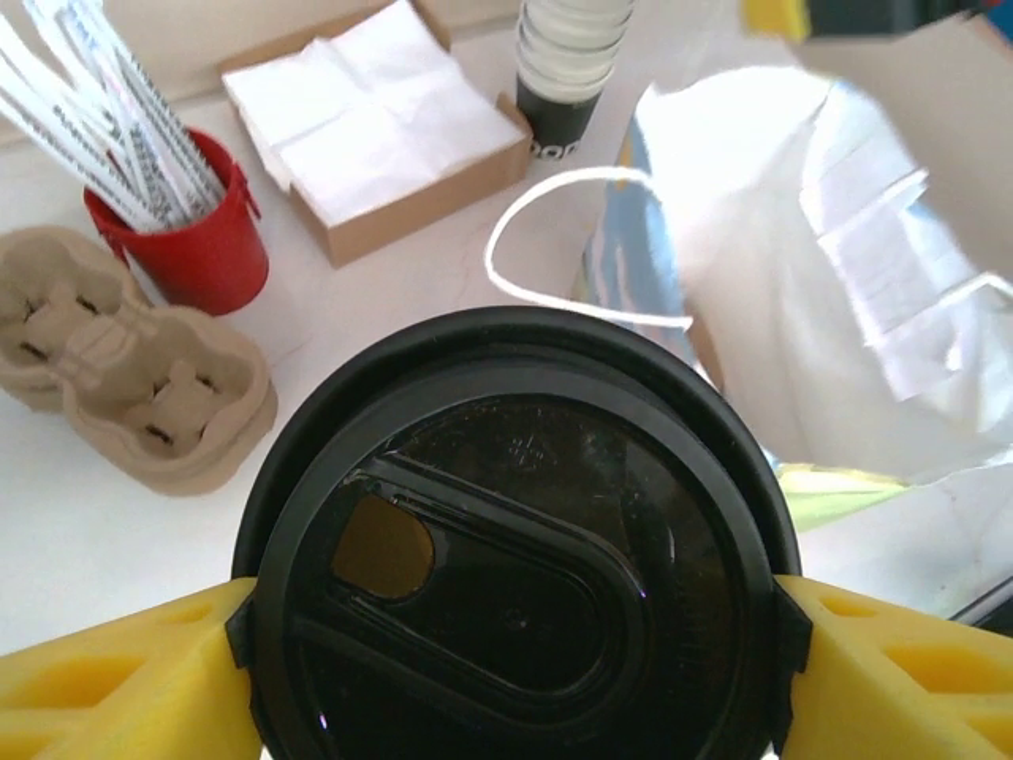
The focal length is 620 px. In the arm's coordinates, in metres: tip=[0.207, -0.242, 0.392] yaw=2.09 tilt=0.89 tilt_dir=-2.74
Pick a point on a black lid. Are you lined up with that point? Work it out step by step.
Black lid: pixel (515, 534)
Going straight down, the gripper lands at: (517, 610)
Offset right in the picture ≈ -0.002 m
Offset up in the picture ≈ 0.009 m
Picture right, in the arm's axes = (cos(yaw), sin(yaw)) = (cos(2.09), sin(2.09)) = (-0.496, 0.868)
Picture up, in the arm's axes = (-sin(yaw), cos(yaw)) = (-0.868, -0.496)
Move = offset right · picture right + offset up · picture up = -0.002 · (-0.496, 0.868) + 0.009 · (-0.868, -0.496) = (-0.007, -0.006) m
New position = tip + move = (0.207, -0.242) + (-0.007, -0.006) = (0.200, -0.248) m
Length of the move = √((-0.007)² + (-0.006)²) = 0.009 m
Lined up (within 0.02 m)? 0.009 < 0.02, so yes
